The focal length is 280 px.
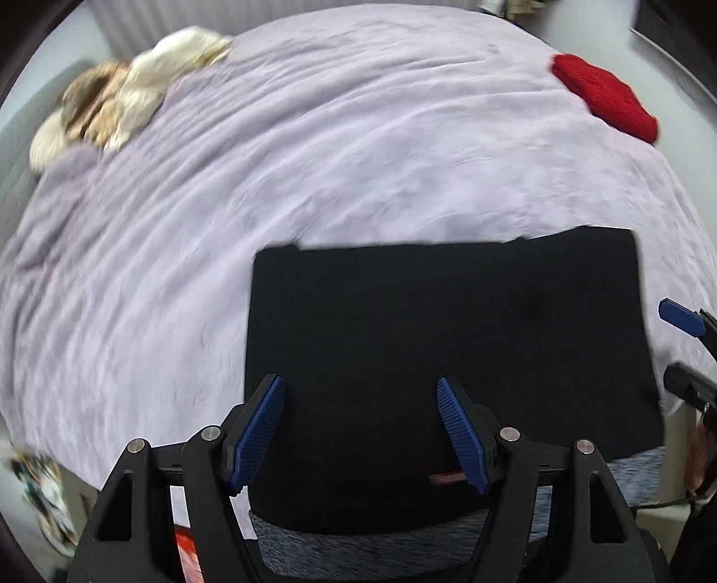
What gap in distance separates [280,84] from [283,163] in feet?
0.770

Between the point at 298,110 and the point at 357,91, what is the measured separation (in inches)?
3.72

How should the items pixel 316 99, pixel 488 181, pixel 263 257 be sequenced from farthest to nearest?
pixel 316 99 → pixel 488 181 → pixel 263 257

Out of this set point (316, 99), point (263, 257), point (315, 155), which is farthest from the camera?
point (316, 99)

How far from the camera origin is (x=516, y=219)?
0.739ft

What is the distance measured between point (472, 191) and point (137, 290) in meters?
0.380

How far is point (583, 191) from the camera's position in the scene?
0.766 feet

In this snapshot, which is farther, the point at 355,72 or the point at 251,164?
the point at 355,72

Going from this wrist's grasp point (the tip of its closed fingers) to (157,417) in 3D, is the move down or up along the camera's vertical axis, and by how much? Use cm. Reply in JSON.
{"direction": "down", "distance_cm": 6.6}

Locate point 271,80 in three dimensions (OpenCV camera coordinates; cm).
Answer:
(-16.7, -42.2, 36.9)

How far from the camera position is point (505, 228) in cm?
22.3

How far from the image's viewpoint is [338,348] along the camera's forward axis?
0.160 m

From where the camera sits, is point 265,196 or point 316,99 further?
point 316,99

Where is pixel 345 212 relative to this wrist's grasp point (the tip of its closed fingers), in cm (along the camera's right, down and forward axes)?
(-1.4, -12.2, 11.5)

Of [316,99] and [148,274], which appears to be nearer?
[148,274]

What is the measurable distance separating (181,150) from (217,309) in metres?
0.298

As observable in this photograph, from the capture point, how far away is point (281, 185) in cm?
26.9

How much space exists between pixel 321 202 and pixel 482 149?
197mm

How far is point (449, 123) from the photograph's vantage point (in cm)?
27.8

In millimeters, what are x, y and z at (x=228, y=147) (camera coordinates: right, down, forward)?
(-186, -225, 311)

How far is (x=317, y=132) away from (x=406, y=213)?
177 millimetres

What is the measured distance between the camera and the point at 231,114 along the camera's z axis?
33.3 centimetres

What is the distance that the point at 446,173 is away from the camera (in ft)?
0.823

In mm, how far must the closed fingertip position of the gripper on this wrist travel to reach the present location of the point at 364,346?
30

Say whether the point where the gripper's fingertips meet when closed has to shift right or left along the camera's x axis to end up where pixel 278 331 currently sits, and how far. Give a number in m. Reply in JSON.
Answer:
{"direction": "left", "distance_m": 0.053}

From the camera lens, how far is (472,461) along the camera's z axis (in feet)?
0.233

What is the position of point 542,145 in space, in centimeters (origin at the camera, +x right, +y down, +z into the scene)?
(24.0, -21.4, 26.1)
